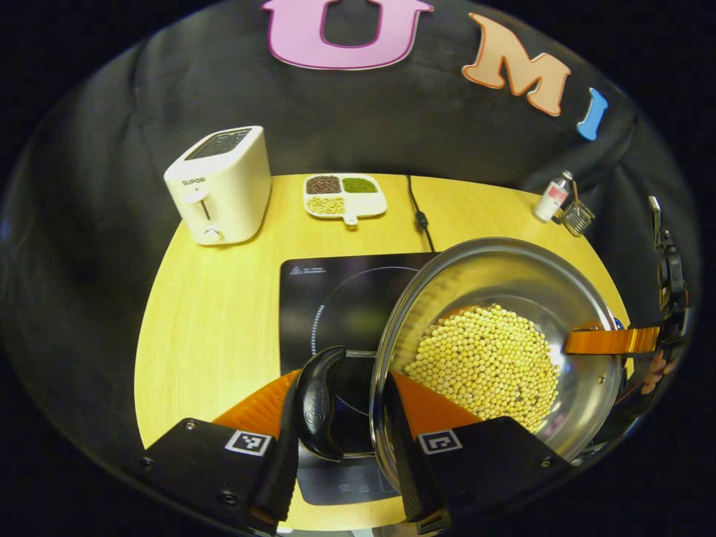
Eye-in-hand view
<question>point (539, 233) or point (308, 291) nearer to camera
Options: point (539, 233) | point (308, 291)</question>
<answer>point (308, 291)</answer>
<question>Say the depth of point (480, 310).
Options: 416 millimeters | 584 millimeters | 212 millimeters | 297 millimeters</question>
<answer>212 millimeters</answer>
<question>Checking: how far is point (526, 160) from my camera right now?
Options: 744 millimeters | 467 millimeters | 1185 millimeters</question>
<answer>467 millimeters</answer>
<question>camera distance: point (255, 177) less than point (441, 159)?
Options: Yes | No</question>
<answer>Yes</answer>
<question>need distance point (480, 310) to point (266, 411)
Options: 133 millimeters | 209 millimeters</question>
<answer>209 millimeters</answer>
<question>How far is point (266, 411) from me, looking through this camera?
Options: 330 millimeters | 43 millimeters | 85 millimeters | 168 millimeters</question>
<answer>85 millimeters</answer>
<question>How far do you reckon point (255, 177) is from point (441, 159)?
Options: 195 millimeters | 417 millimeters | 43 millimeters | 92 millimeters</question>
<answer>417 millimeters</answer>
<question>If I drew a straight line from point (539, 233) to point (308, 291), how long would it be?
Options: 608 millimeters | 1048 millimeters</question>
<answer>608 millimeters</answer>
